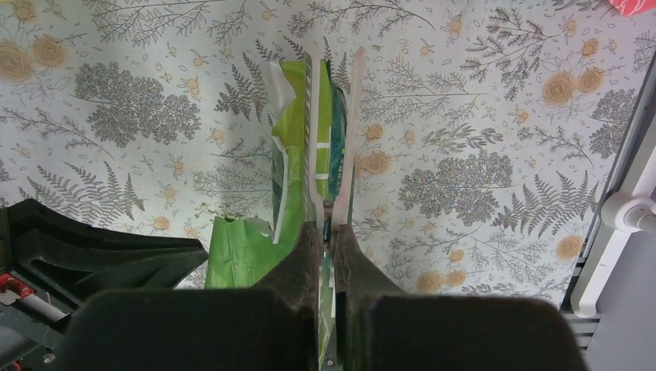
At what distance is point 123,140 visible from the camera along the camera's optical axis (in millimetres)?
375

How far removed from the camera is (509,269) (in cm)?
49.6

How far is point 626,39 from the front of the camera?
0.393m

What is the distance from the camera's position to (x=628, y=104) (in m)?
0.423

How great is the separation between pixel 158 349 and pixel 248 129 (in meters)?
0.374

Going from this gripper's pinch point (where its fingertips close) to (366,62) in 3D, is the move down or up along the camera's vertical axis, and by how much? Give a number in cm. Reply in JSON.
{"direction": "up", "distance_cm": 16.0}

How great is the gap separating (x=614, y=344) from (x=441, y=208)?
384 millimetres

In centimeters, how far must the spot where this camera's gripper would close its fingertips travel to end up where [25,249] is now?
16.7

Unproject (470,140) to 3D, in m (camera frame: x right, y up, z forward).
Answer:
(0.175, 0.062, 0.418)

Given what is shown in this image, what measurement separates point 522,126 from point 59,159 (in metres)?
0.553

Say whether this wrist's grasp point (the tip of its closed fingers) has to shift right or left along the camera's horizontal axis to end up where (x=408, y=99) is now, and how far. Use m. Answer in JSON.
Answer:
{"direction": "right", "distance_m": 0.092}

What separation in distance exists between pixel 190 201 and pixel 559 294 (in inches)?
22.29

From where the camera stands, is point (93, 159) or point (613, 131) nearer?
point (93, 159)

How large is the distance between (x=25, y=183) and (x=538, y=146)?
0.624m

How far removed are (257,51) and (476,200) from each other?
332 millimetres

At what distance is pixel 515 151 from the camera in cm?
43.0

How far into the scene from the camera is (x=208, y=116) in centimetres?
37.6

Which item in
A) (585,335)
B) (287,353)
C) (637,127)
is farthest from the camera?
(585,335)

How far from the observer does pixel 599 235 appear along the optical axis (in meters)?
0.494

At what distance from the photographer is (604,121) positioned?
1.403ft

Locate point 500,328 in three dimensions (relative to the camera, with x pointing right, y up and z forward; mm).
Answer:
(16, -13, 31)

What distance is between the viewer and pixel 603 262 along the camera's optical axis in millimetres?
503

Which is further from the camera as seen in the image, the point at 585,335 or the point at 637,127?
the point at 585,335

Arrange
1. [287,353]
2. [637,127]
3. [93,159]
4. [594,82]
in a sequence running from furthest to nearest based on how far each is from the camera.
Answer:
[637,127] > [594,82] > [93,159] > [287,353]

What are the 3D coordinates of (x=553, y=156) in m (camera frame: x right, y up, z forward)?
(0.294, 0.043, 0.438)

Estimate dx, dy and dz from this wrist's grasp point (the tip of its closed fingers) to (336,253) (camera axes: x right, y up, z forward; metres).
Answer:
(0.003, -0.002, -0.045)

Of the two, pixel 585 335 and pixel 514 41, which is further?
pixel 585 335
